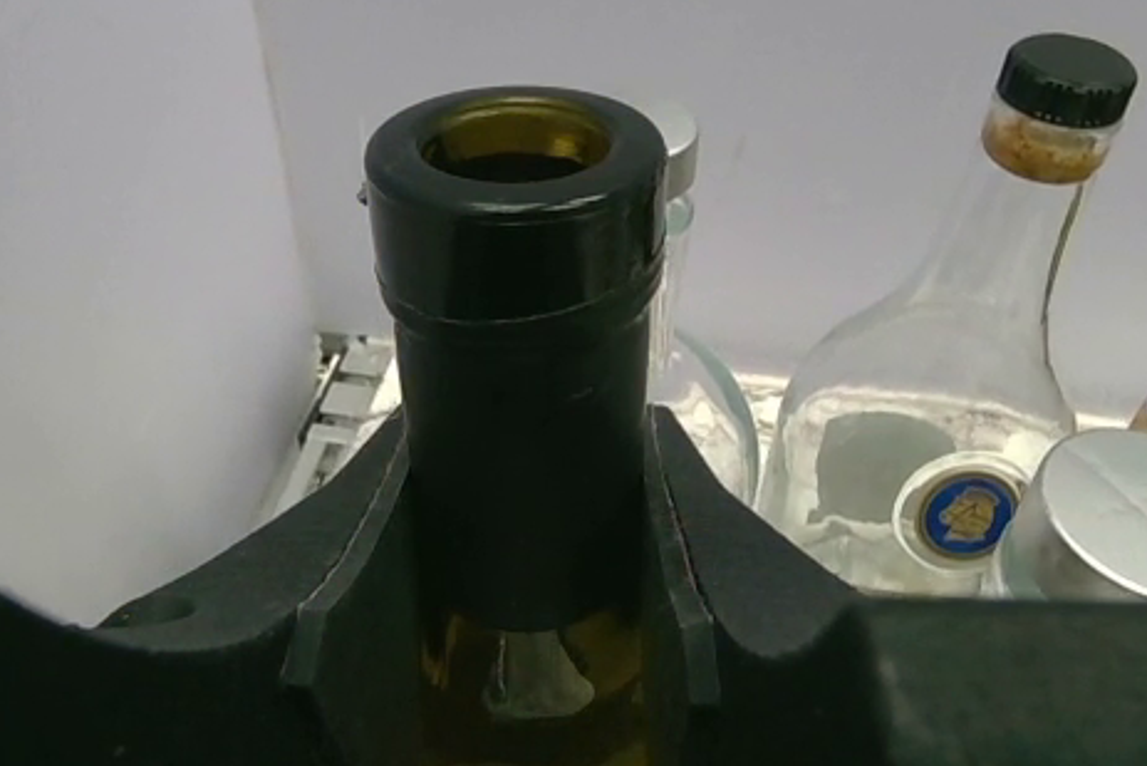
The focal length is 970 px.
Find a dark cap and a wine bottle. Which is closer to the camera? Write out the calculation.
Dark cap: at (1073, 83), depth ~ 21.2 cm
Wine bottle: at (511, 197), depth ~ 9.0 cm
Compare the depths: 9.0 < 21.2
Closer: wine bottle
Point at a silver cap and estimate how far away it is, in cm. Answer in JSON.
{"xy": [1128, 516], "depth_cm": 14.3}
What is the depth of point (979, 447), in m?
0.259
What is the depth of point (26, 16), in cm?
27.0
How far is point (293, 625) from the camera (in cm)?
6.9
